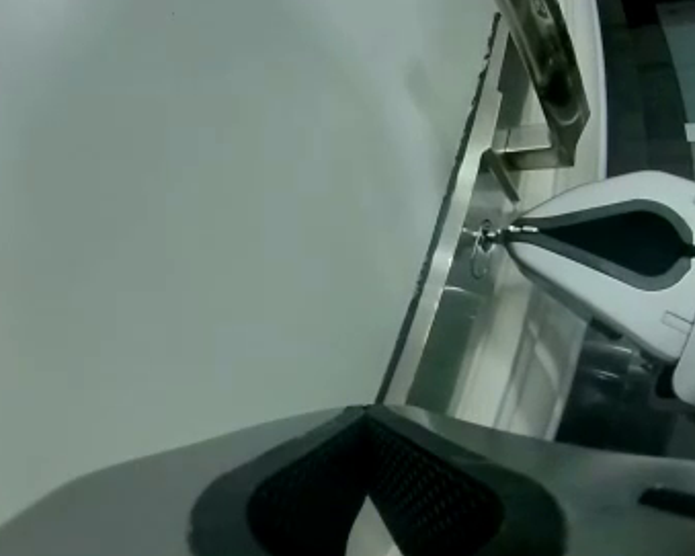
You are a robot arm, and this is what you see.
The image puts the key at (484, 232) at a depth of 7 inches.
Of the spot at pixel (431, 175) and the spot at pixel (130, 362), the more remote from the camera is the spot at pixel (431, 175).
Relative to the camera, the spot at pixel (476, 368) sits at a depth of 8 inches.
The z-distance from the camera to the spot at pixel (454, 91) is 6 inches.
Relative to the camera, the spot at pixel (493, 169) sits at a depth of 7 inches.
